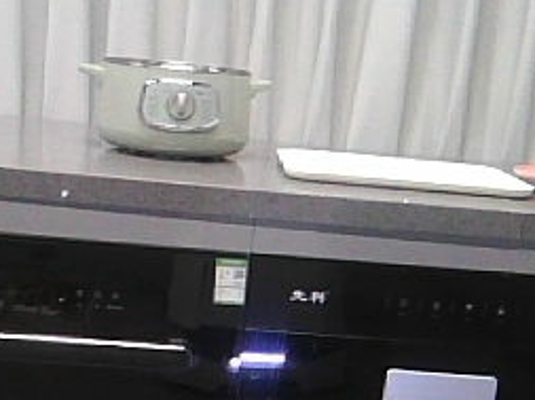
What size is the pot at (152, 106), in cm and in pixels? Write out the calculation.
Actual size ≈ 23.4 cm
Opposite edges: (97, 102), (249, 114)
Size in the image = √((249 − 97)² + (114 − 102)²) = 152 px
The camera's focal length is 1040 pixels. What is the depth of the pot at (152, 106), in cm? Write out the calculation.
Distance from the camera = focal length × actual size ÷ size in the image = 1040 × 23.4 ÷ 152 = 160.1 cm
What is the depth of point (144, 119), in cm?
155.7
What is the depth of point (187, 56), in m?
1.950
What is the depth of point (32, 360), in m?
1.456
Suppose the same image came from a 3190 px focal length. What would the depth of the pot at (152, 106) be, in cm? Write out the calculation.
Distance from the camera = focal length × actual size ÷ size in the image = 3190 × 23.4 ÷ 152 = 491.1 cm
